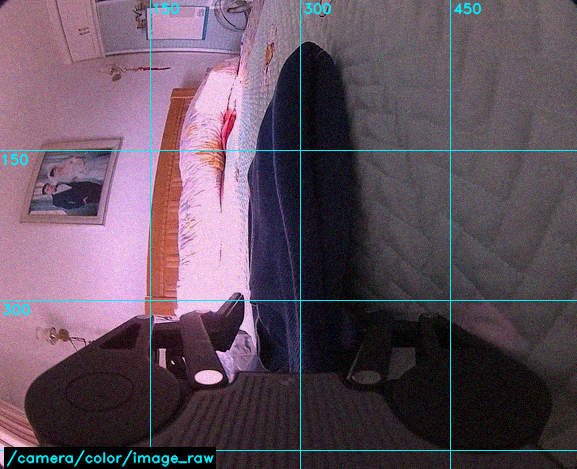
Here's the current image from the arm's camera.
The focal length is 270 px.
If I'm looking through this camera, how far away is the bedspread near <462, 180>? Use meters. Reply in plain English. Relative to the camera, the bedspread near <462, 180> sits at a depth of 0.08 m.
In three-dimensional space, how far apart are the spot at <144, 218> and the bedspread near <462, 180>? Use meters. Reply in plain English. The distance of the spot at <144, 218> from the bedspread near <462, 180> is about 1.94 m.
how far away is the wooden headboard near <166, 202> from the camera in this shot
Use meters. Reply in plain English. The wooden headboard near <166, 202> lies at roughly 1.60 m from the camera.
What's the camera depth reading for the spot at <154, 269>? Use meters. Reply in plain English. From where the picture was taken, the spot at <154, 269> is about 1.49 m away.
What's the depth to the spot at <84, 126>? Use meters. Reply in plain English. The spot at <84, 126> has a depth from the camera of 1.67 m.
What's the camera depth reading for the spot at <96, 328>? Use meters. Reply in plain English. The spot at <96, 328> has a depth from the camera of 1.38 m.
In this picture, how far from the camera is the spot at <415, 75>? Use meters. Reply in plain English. The z-distance from the camera to the spot at <415, 75> is 0.09 m.
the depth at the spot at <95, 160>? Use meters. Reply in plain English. The range from the camera to the spot at <95, 160> is 1.64 m.
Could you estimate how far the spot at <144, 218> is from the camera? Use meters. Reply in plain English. The spot at <144, 218> sits 1.68 m from the camera.
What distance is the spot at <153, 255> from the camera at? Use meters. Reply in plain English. The camera sees the spot at <153, 255> at a depth of 1.51 m.
